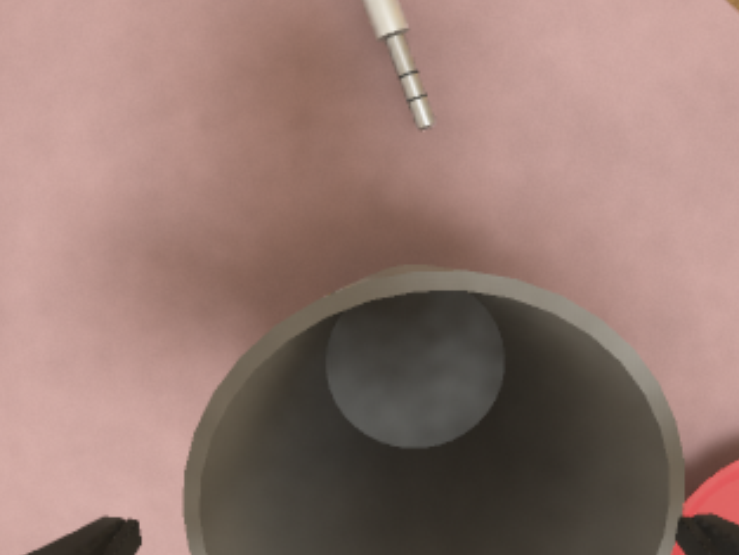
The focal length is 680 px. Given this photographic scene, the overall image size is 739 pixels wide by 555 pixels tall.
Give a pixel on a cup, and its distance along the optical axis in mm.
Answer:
(433,490), 188 mm

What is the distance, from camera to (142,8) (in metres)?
0.196

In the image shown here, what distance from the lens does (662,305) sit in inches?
8.12

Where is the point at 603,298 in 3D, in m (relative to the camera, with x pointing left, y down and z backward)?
(-0.074, 0.006, -0.207)

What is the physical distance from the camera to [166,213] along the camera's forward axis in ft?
0.676

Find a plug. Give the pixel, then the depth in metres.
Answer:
[390, 29], 0.186 metres

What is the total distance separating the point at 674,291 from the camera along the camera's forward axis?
0.206m

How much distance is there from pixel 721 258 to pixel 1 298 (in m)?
0.245

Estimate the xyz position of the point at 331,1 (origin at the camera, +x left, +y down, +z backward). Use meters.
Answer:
(0.012, -0.084, -0.195)

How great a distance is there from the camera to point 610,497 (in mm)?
129

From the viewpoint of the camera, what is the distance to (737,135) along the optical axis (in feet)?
0.646

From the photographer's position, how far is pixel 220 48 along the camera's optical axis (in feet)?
0.649

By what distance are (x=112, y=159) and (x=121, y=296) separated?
1.75 inches

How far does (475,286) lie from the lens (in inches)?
3.97
